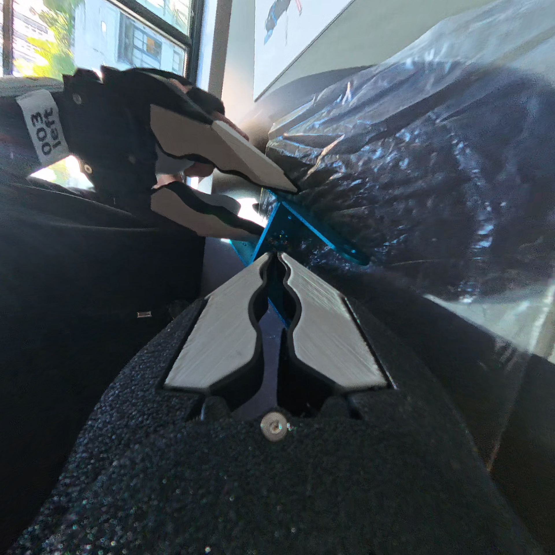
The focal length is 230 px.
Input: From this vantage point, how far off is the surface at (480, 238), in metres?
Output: 0.091
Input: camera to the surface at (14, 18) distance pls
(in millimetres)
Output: 1135
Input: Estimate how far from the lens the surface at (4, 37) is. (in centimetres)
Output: 111.6
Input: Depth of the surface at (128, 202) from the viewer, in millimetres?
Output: 181
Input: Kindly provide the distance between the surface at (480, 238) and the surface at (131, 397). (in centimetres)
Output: 13.0
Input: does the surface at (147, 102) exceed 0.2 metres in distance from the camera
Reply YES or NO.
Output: NO
